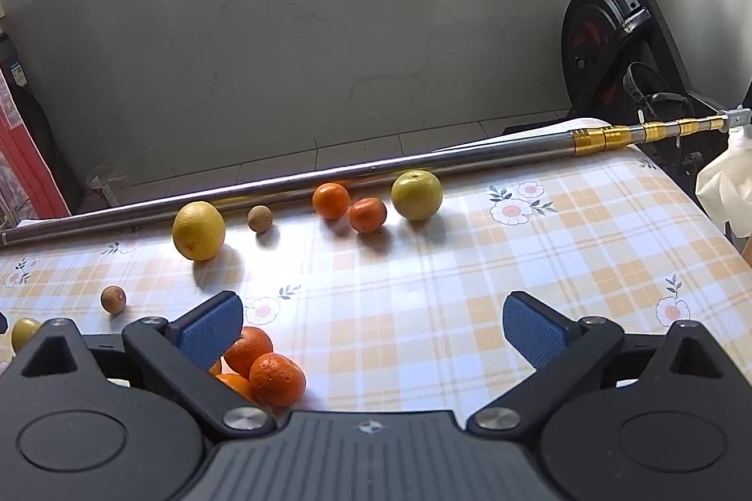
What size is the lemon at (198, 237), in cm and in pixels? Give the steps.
True size: about 5.8 cm
Endpoints: (198, 201), (198, 261)
Apparent size = 261 - 201 = 60 px
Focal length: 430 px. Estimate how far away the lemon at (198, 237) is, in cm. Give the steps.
Distance from the camera = focal length * true size / apparent size = 430 * 5.8 / 60 = 41.6 cm
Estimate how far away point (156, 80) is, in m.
1.374
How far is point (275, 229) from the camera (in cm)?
43.3
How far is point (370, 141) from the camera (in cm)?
153.5
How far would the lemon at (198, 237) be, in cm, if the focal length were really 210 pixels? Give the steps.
Distance from the camera = focal length * true size / apparent size = 210 * 5.8 / 60 = 20.3 cm
